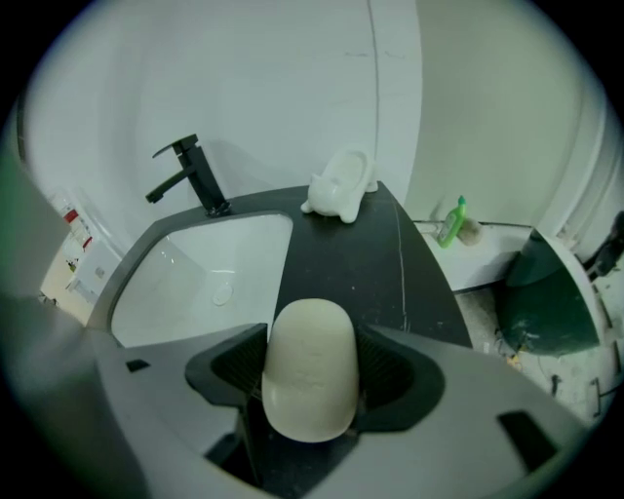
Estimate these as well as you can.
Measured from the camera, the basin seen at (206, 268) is 34.1cm away.
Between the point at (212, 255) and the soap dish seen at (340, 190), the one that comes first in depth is the soap dish seen at (340, 190).
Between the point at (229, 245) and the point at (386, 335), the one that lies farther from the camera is the point at (229, 245).
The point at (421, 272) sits 14.0cm from the camera.
